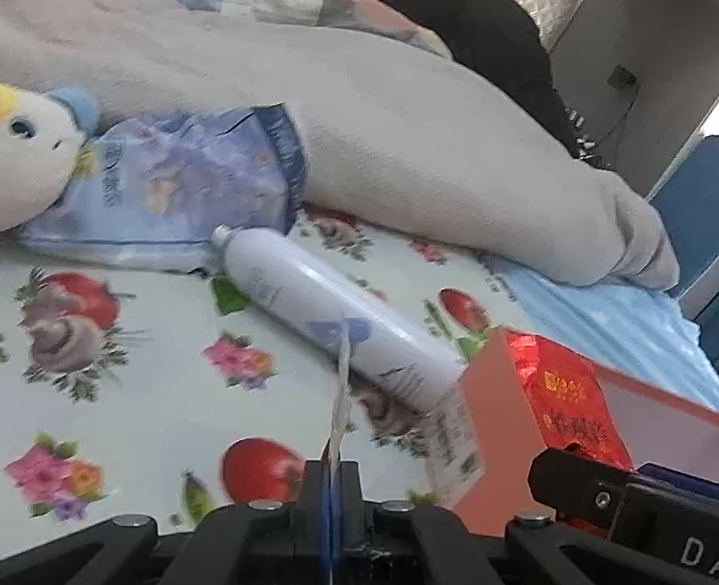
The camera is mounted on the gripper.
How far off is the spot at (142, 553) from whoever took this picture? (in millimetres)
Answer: Estimated at 83 millimetres.
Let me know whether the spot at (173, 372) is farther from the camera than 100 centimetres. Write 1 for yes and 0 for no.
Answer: 0
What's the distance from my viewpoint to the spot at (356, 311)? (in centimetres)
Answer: Approximately 48.3 centimetres.
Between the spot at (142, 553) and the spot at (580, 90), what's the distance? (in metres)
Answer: 2.380 metres
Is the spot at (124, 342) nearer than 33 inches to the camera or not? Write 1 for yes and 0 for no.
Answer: 1
